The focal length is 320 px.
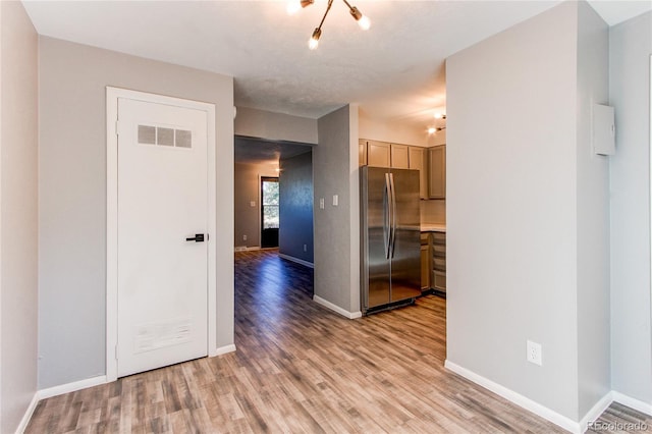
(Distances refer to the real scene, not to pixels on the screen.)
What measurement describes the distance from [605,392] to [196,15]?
11.5 ft

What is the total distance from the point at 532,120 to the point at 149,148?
107 inches

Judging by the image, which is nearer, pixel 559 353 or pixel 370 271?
pixel 559 353

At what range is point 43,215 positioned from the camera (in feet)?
7.09

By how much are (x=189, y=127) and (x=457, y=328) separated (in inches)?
106

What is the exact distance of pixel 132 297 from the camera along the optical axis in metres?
2.45

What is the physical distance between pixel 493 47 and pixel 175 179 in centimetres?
257

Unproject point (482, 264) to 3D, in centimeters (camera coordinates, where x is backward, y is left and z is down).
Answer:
(-229, -112, 34)

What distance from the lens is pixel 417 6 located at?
1.86m

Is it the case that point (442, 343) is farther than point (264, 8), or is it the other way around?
point (442, 343)

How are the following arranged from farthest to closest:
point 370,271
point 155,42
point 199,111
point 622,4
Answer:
point 370,271 → point 199,111 → point 155,42 → point 622,4

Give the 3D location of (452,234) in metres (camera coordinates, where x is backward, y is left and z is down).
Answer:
(-2.51, -1.00, 0.14)

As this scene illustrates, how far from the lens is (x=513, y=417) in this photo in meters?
1.93

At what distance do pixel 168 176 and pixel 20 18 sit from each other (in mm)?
1199

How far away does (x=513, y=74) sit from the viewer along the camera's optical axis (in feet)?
6.82

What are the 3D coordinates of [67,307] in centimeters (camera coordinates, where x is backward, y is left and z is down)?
(-224, 182, 63)

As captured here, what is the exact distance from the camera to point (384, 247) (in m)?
3.86

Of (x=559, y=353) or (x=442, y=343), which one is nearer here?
(x=559, y=353)

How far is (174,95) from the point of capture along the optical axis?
261 centimetres

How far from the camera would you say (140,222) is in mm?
2471

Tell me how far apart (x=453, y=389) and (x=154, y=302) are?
92.0 inches

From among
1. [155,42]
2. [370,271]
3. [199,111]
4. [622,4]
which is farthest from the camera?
[370,271]

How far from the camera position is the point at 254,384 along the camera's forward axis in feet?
7.57
